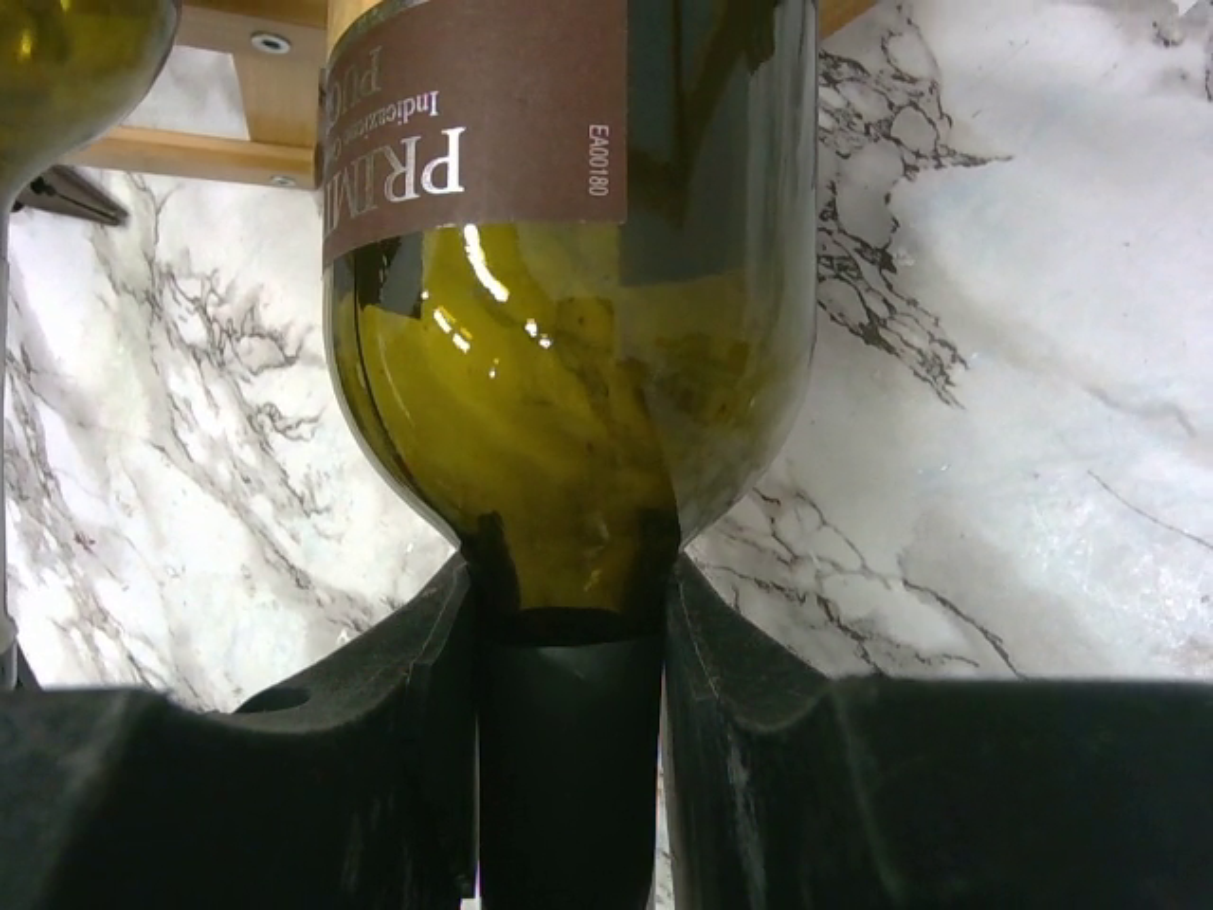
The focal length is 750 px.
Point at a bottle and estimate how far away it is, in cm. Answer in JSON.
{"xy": [571, 209], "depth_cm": 9.5}
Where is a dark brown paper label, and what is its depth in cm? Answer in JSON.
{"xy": [474, 112], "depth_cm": 9.5}
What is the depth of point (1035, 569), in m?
0.176
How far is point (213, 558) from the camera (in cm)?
29.2
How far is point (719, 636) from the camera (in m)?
0.095
